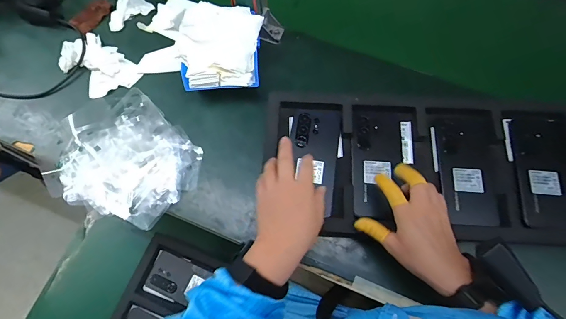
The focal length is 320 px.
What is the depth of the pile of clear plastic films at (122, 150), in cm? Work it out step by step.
Edges: (69, 115), (167, 210)
Physical size across the view: about 21.0 cm
Apparent size = sqrt((167 - 69)^2 + (210 - 115)^2) = 136 px
Distance from the camera = focal length * physical size / apparent size = 320 * 21.0 / 136 = 49.4 cm
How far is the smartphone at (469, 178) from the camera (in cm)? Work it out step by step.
Edges: (459, 118), (470, 225)
Physical size across the view: about 15.8 cm
Apparent size = sqrt((470 - 459)^2 + (225 - 118)^2) = 108 px
Distance from the camera = focal length * physical size / apparent size = 320 * 15.8 / 108 = 46.8 cm
